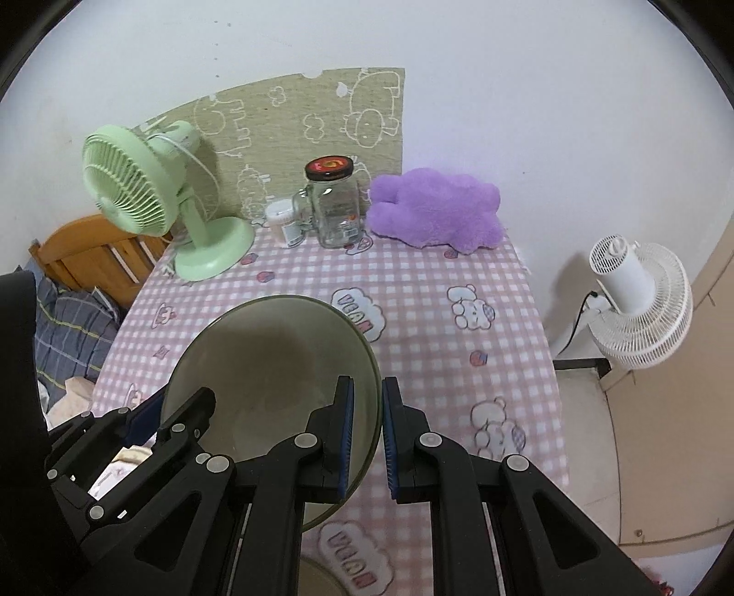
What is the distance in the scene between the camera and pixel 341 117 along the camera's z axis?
1.219ft

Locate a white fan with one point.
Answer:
[642,297]

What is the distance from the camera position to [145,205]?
0.873ft

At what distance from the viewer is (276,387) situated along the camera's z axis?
6.56 inches

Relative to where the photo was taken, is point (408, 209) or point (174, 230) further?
point (174, 230)

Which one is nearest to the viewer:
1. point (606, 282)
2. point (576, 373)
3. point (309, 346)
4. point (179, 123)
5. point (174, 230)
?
point (309, 346)

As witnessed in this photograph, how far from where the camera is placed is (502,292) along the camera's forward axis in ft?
1.273

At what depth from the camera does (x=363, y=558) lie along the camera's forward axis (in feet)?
0.653

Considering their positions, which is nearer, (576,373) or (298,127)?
(298,127)

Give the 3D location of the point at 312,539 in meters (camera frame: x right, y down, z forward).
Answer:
(-0.052, 0.223, 0.212)

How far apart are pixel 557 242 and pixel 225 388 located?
667 millimetres

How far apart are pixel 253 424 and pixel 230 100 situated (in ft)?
1.602

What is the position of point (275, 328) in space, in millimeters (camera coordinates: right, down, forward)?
(-54, 9, 165)

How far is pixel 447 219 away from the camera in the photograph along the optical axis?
15.79 inches

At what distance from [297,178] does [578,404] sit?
4.356ft

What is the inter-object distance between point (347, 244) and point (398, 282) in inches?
4.42

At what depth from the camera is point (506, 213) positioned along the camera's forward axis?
1.586ft

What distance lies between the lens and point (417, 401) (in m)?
0.300
